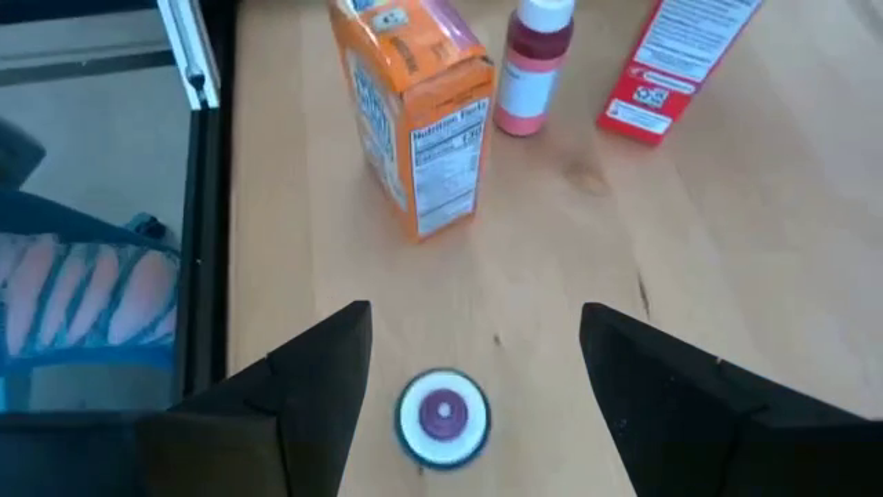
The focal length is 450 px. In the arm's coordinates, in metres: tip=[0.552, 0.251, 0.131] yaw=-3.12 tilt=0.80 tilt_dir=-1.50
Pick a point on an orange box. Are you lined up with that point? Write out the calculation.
Orange box: pixel (413, 102)
Spot straight below the gripper: (472, 394)
Offset right in the image ~ -0.022 m
Offset up in the image ~ 0.085 m
Image right, in the arm's axes = (cos(yaw), sin(yaw)) = (cos(-3.12), sin(-3.12)) = (-1.000, -0.022)
Image up, in the arm's axes = (-sin(yaw), cos(yaw)) = (0.022, -1.000)
Move = offset right * image right + offset up * image up = -0.022 * (-1.000, -0.022) + 0.085 * (0.022, -1.000) = (0.024, -0.085) m
Target = tip + move = (0.552, 0.251) + (0.024, -0.085) = (0.576, 0.166) m
Distance to move = sqrt(0.024**2 + (-0.085)**2) = 0.088 m
Lined up (within 0.02 m)? 0.088 >= 0.02, so no
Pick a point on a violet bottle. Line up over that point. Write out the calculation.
Violet bottle: pixel (442, 416)
Spot straight below the gripper: (472, 394)
Offset right in the image ~ -0.012 m
Offset up in the image ~ -0.019 m
Image right, in the arm's axes = (cos(yaw), sin(yaw)) = (cos(-3.12), sin(-3.12)) = (-1.000, -0.022)
Image up, in the arm's axes = (-sin(yaw), cos(yaw)) = (0.022, -1.000)
Move = offset right * image right + offset up * image up = -0.012 * (-1.000, -0.022) + (-0.019) * (0.022, -1.000) = (0.012, 0.019) m
Target = tip + move = (0.552, 0.251) + (0.012, 0.019) = (0.564, 0.270) m
Distance to move = sqrt(0.012**2 + 0.019**2) = 0.022 m
Already lined up (within 0.02 m)? 0.022 >= 0.02, so no
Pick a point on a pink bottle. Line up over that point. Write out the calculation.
Pink bottle: pixel (531, 68)
Spot straight below the gripper: (472, 394)
Offset right in the image ~ 0.036 m
Offset up in the image ~ 0.162 m
Image right, in the arm's axes = (cos(yaw), sin(yaw)) = (cos(-3.12), sin(-3.12)) = (-1.000, -0.022)
Image up, in the arm's axes = (-sin(yaw), cos(yaw)) = (0.022, -1.000)
Move = offset right * image right + offset up * image up = 0.036 * (-1.000, -0.022) + 0.162 * (0.022, -1.000) = (-0.032, -0.163) m
Target = tip + move = (0.552, 0.251) + (-0.032, -0.163) = (0.520, 0.088) m
Distance to move = sqrt((-0.032)**2 + (-0.163)**2) = 0.166 m
Already lined up (within 0.02 m)? 0.166 >= 0.02, so no
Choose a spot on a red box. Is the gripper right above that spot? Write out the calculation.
Red box: pixel (673, 68)
Spot straight below the gripper: (472, 394)
Offset right in the image ~ 0.109 m
Offset up in the image ~ 0.158 m
Image right, in the arm's axes = (cos(yaw), sin(yaw)) = (cos(-3.12), sin(-3.12)) = (-1.000, -0.022)
Image up, in the arm's axes = (-sin(yaw), cos(yaw)) = (0.022, -1.000)
Move = offset right * image right + offset up * image up = 0.109 * (-1.000, -0.022) + 0.158 * (0.022, -1.000) = (-0.106, -0.160) m
Target = tip + move = (0.552, 0.251) + (-0.106, -0.160) = (0.446, 0.091) m
Distance to move = sqrt((-0.106)**2 + (-0.160)**2) = 0.192 m
Lined up (within 0.02 m)? 0.192 >= 0.02, so no
